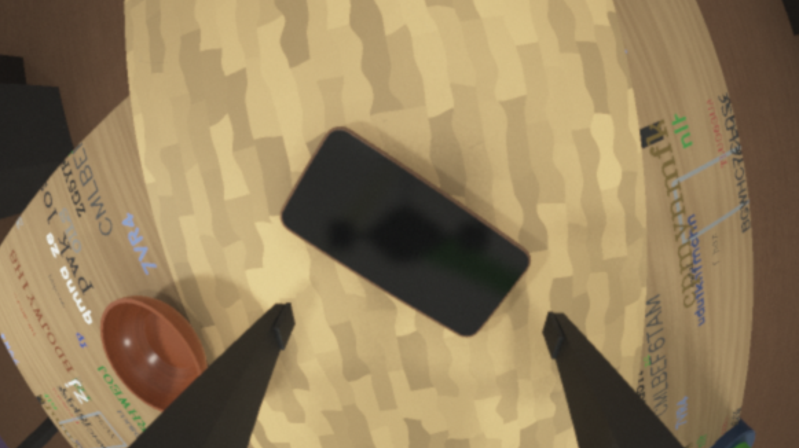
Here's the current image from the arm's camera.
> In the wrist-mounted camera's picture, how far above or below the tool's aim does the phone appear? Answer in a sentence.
In the gripper frame, the vertical correction needed to align with the phone is 0.003 meters up.
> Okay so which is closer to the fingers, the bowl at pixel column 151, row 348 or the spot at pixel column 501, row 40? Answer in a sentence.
In the comparison of the bowl and the spot at pixel column 501, row 40, the gripper's nearest is the spot at pixel column 501, row 40.
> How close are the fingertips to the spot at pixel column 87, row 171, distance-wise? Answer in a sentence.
The straight-line distance between the gripper tips and the spot at pixel column 87, row 171 is 0.276 meters.
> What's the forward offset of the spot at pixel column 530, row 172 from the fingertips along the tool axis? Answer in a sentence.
Only counting the approach direction, the spot at pixel column 530, row 172 is forward of the fingertip plane by 0.091 meters.
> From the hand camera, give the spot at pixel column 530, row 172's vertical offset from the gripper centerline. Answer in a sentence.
For the arm to point straight at the spot at pixel column 530, row 172, its up/down shift in the gripper's own frame is 0.036 meters up.
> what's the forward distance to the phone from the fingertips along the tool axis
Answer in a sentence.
The remaining forward travel before the fingers are even with the phone is 0.071 meters.
